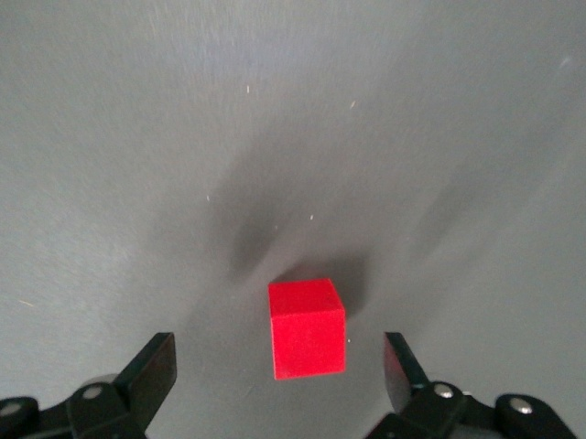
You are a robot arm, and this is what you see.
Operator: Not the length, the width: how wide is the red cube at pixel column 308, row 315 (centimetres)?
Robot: 3.4 centimetres
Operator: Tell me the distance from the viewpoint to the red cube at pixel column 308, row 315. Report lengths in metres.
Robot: 0.163 metres
